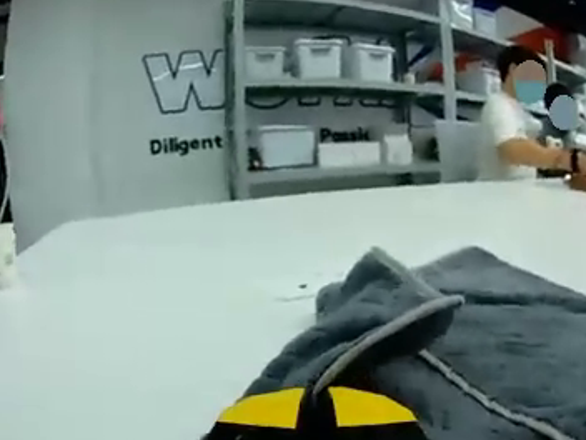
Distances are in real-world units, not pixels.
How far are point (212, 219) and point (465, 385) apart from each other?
628 millimetres

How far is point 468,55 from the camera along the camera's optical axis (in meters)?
2.92

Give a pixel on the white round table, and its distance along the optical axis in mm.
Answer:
(107,317), 321 mm

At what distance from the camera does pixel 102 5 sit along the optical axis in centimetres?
197.6

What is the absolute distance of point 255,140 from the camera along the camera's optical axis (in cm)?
230.2

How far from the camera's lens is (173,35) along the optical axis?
7.418 feet

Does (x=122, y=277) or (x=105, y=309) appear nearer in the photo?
(x=105, y=309)

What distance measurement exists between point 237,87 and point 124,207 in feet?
3.96

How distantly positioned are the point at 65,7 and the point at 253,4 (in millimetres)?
1404

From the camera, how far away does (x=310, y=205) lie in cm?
83.3

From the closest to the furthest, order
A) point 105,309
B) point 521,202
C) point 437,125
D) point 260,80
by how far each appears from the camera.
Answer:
point 105,309 < point 521,202 < point 437,125 < point 260,80

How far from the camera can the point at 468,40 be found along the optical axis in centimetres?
248.8

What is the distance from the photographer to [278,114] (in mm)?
2634

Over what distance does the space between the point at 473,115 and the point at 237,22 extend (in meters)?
2.31

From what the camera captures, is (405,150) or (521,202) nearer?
(521,202)

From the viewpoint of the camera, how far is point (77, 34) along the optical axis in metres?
1.90

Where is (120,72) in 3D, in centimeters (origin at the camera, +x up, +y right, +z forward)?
(106.2, -124.8, 217.2)

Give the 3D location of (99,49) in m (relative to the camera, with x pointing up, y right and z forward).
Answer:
(1.234, -1.411, 2.057)
